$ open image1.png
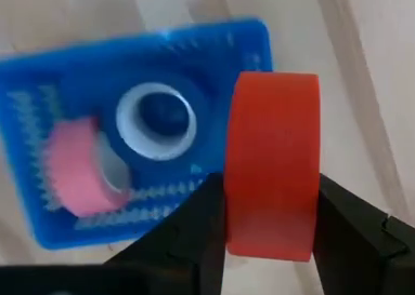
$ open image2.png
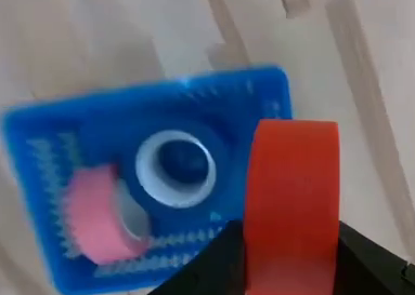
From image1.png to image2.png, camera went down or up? Up
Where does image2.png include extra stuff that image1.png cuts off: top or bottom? Top
